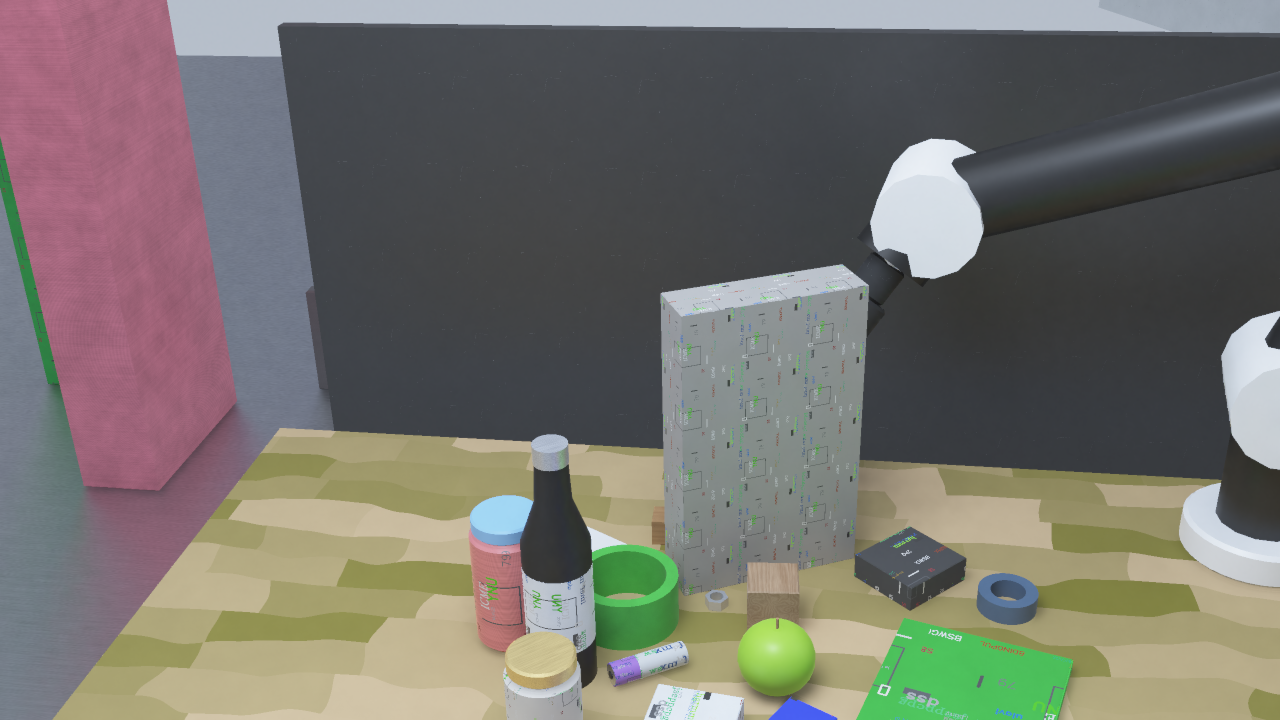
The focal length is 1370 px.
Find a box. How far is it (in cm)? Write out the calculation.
Location: (910, 567)
Opposite edges: (873, 545), (946, 589)
Size in pixels = sqrt((946 - 873)^2 + (589 - 545)^2) = 85 px
Real size: about 8.0 cm
Depth = focal length * real size / size in pixels = 1370 * 8.0 / 85 = 128.9 cm
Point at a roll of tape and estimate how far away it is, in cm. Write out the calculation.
Location: (1007, 608)
Opposite edges: (977, 595), (1037, 602)
Size in pixels = sqrt((1037 - 977)^2 + (602 - 595)^2) = 60 px
Real size: about 5.4 cm
Depth = focal length * real size / size in pixels = 1370 * 5.4 / 60 = 123.3 cm
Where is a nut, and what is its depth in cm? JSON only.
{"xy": [716, 600], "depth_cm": 127.7}
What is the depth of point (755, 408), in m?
1.24
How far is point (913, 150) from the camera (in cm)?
140.3
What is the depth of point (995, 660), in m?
1.19
